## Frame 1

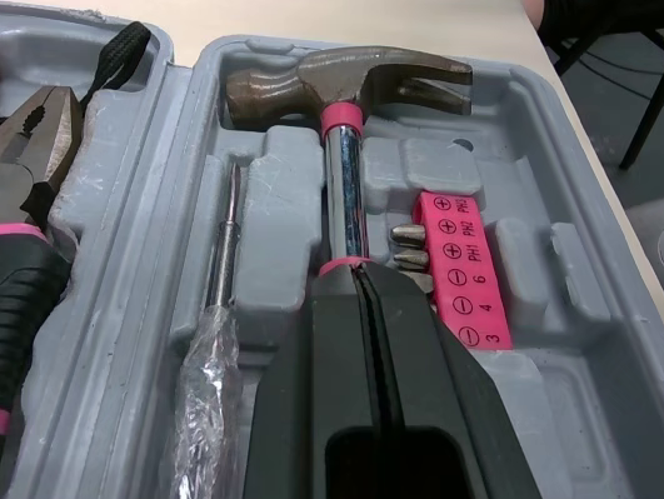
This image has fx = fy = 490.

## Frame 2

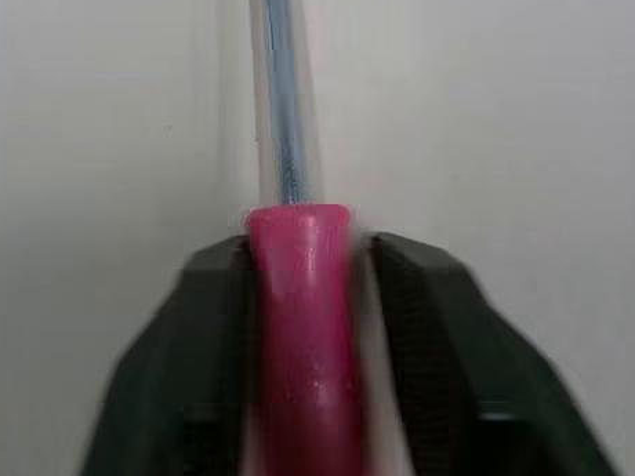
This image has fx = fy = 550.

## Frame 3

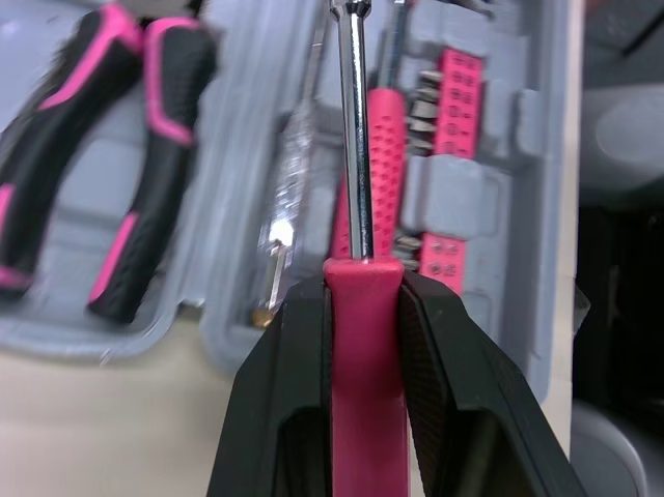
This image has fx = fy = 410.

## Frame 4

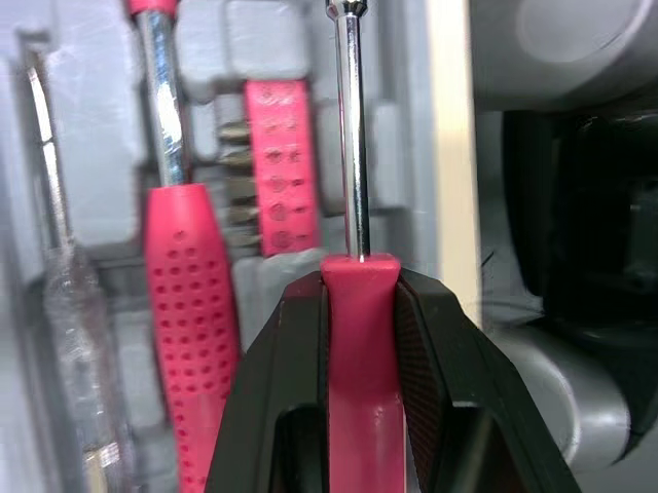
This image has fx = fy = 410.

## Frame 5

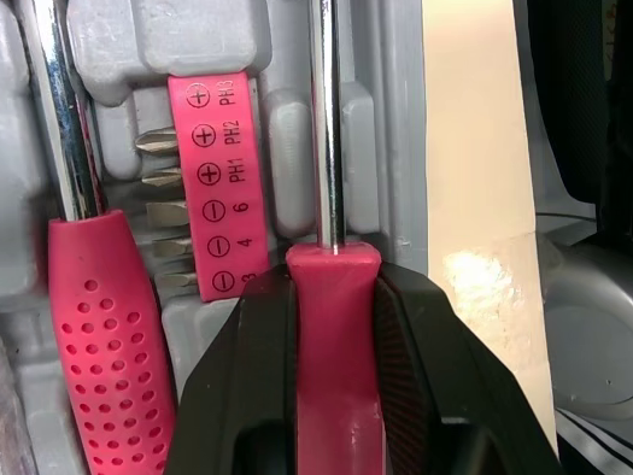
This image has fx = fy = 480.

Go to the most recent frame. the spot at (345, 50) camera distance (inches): 3.8
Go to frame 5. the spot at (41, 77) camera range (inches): 3.3
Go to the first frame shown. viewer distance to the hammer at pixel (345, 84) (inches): 5.9
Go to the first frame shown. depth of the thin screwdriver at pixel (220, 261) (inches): 4.4
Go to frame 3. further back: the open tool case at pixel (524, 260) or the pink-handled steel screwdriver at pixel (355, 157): open tool case
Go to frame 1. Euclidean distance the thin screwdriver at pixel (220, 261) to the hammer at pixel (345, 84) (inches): 2.8
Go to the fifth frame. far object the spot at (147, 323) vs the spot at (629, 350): spot at (629, 350)
